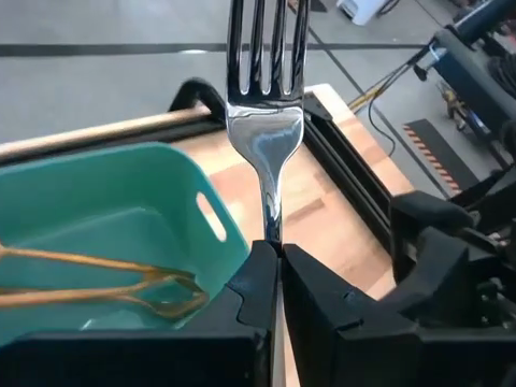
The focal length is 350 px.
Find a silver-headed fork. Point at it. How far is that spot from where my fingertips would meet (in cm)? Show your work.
Where the fingertips would meet: at (279, 258), depth ≈ 11.0 cm
Silver-headed fork: at (263, 106), depth ≈ 10.4 cm
Ahead = object depth - fingertip depth = 10.4 - 11.0 = -0.6 cm
Right of the fingertips ≈ -0.5 cm
Down from the fingertips ≈ -4.6 cm
Total distance = √(ahead² + right² + down²) = √((-0.6)² + (-0.5)² + (-4.6)²) = 4.7 cm
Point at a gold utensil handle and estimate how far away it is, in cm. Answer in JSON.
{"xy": [68, 257], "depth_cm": 24.6}
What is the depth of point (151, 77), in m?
1.833
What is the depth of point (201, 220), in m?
0.313
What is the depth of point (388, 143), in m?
2.609
